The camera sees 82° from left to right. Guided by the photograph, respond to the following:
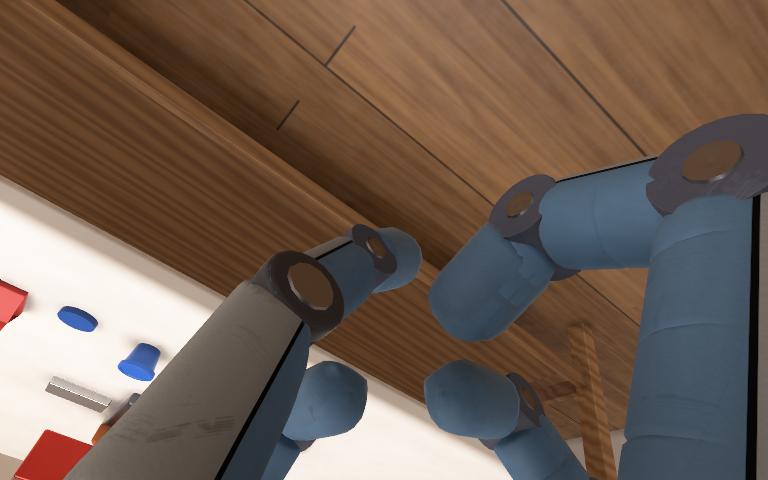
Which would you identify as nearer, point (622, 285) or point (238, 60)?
point (238, 60)

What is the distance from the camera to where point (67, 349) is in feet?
2.983

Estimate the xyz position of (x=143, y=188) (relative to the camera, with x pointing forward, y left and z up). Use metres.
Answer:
(1.338, 0.728, 0.156)

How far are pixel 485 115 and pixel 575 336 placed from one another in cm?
103.2

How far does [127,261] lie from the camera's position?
0.680m

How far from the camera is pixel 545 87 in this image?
3.704 ft

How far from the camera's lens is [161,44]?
4.028 ft

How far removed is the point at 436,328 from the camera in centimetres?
160.6

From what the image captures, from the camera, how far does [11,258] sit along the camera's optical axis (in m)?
0.684

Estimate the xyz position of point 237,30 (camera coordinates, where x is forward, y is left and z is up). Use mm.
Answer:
(1161, 385, 550)

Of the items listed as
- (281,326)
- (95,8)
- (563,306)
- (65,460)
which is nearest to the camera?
(281,326)

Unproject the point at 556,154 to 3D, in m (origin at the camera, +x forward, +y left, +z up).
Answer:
(1.261, -0.492, 0.244)

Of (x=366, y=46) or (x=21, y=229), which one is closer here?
(x=21, y=229)

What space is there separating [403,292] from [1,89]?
1254mm

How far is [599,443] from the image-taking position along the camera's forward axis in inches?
57.34

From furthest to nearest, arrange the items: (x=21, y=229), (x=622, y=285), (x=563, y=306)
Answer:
(x=563, y=306)
(x=622, y=285)
(x=21, y=229)

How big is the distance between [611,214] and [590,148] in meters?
1.302

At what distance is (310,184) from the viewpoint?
3.883 ft

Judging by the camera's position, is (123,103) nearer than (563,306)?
Yes

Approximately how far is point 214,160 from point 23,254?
1.948 feet

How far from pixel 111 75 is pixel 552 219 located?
1.266 m

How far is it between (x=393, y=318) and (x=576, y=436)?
1.660 metres

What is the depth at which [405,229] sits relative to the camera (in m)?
1.582
